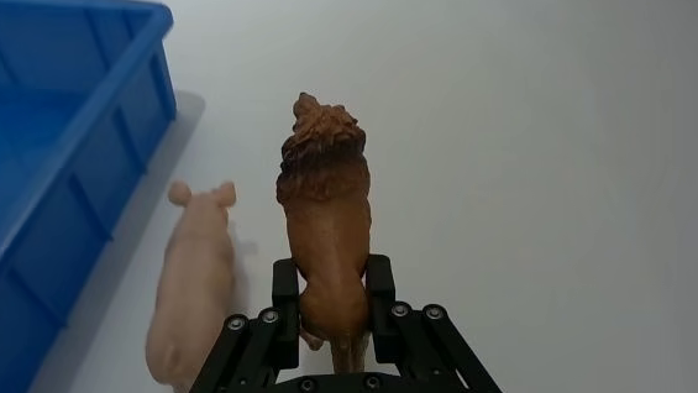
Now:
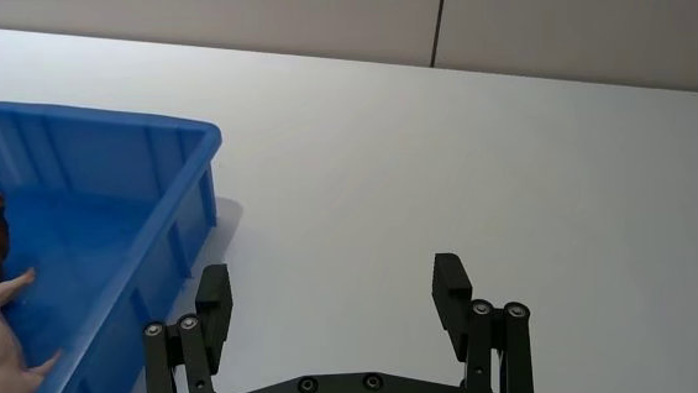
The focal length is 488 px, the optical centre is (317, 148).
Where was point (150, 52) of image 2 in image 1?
out of view
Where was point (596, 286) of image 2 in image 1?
[578, 174]
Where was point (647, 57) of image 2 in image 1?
out of view
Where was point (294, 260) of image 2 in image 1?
[259, 153]
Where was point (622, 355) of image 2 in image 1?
[599, 241]
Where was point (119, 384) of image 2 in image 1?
[67, 279]
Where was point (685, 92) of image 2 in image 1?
out of view
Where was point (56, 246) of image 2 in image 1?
[2, 144]
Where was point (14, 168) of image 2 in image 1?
out of view
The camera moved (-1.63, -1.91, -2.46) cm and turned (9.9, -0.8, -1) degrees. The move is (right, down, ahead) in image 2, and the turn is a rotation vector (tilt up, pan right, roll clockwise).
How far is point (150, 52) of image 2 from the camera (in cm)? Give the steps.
Same point in image 1: out of view, so can't triangulate
Depth ≈ 56.0 cm
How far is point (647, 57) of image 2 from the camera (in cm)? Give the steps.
Same point in image 1: out of view, so can't triangulate
Depth ≈ 49.4 cm
